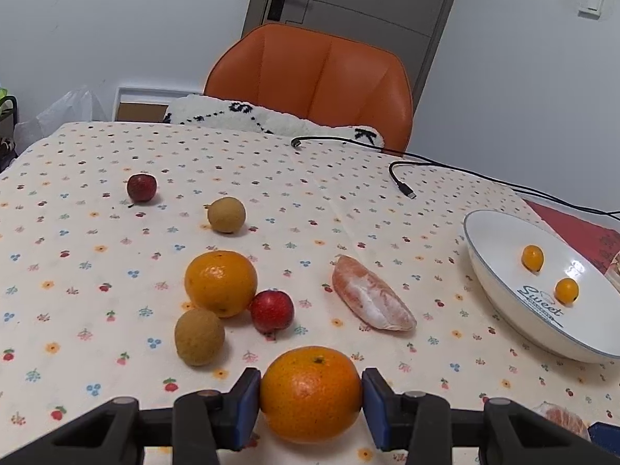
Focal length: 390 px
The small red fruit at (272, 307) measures 0.9 inches across.
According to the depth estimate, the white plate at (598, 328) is 11.7 inches from the camera.
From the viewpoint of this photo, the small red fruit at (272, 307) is 7.9 inches away.
